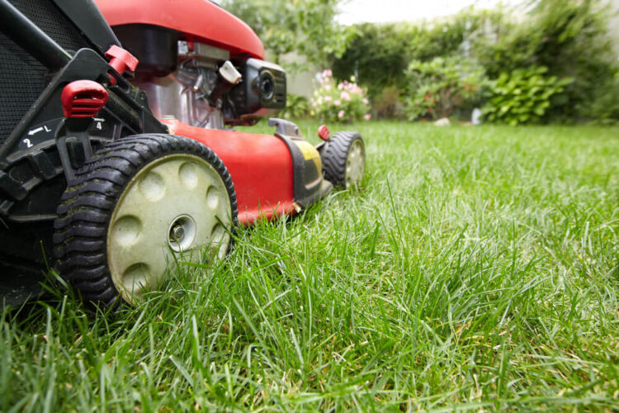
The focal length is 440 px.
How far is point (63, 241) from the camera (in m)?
0.393
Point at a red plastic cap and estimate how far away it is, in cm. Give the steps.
Pixel: (83, 98)
Opposite edges: (62, 103), (106, 93)
Apparent size = √((106 − 62)² + (103 − 93)²) = 45 px
Real size ≈ 4.3 cm
Distance from the camera = focal length × real size / apparent size = 440 × 4.3 / 45 = 42.0 cm
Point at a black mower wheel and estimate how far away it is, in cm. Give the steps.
Pixel: (141, 215)
Opposite edges: (59, 272), (222, 162)
Apparent size = √((222 − 59)² + (272 − 162)²) = 197 px
Real size ≈ 19.5 cm
Distance from the camera = focal length × real size / apparent size = 440 × 19.5 / 197 = 43.6 cm
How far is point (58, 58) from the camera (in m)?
0.412
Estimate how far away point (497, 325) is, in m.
0.459
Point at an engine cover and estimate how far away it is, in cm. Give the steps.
Pixel: (260, 89)
Opposite edges: (243, 115), (274, 64)
Apparent size = √((274 − 243)² + (115 − 64)²) = 60 px
Real size ≈ 10.8 cm
Distance from the camera = focal length × real size / apparent size = 440 × 10.8 / 60 = 79.2 cm
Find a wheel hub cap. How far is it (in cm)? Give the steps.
Pixel: (167, 221)
Opposite edges: (114, 284), (211, 167)
Apparent size = √((211 − 114)² + (284 − 167)²) = 152 px
Real size ≈ 16.0 cm
Distance from the camera = focal length × real size / apparent size = 440 × 16.0 / 152 = 46.3 cm
